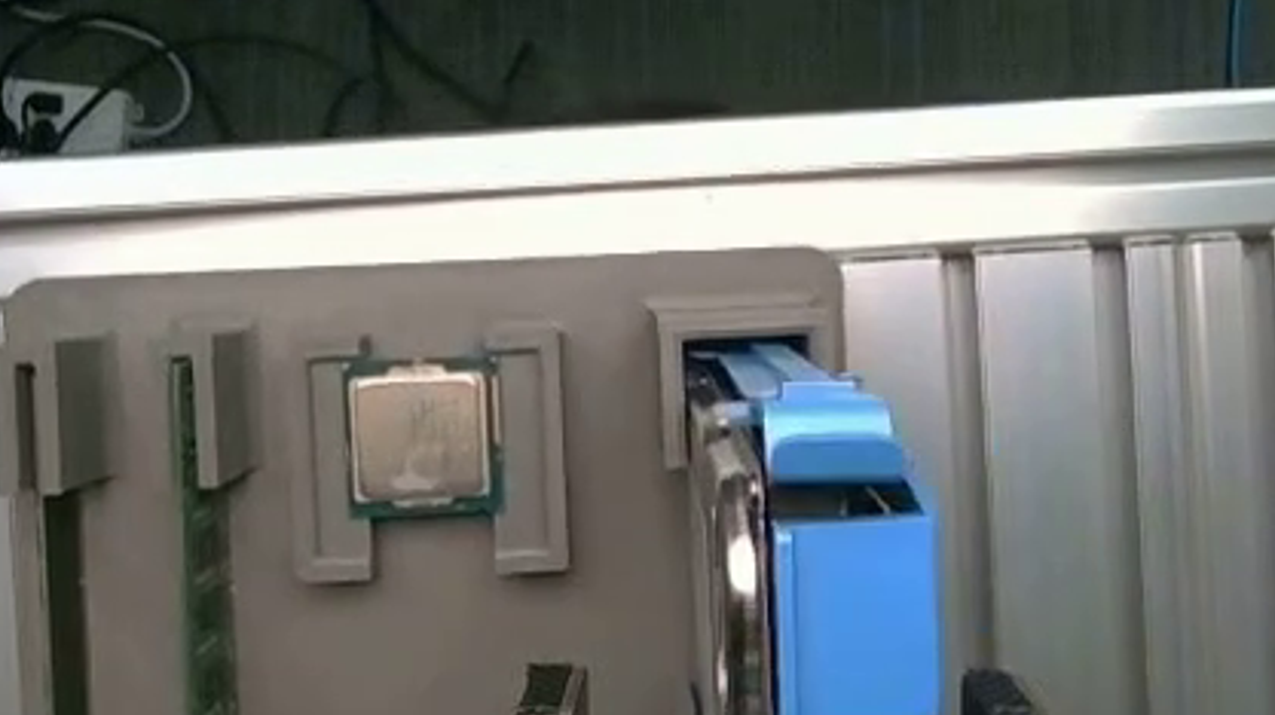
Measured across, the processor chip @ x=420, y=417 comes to three centimetres.
